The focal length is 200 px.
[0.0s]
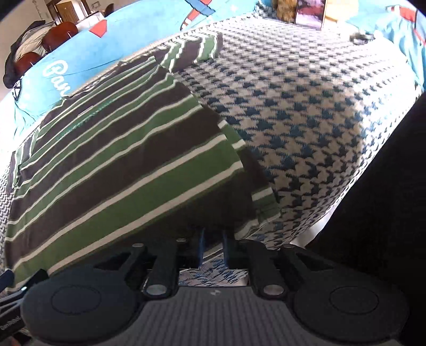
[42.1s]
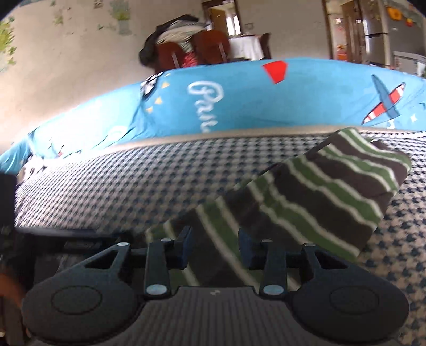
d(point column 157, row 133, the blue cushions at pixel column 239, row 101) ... 23 centimetres
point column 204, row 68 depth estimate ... 43 centimetres
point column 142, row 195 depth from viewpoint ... 33 centimetres
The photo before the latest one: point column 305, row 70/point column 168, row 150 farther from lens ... Point column 305, row 70
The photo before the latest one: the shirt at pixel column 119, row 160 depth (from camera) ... 19 centimetres
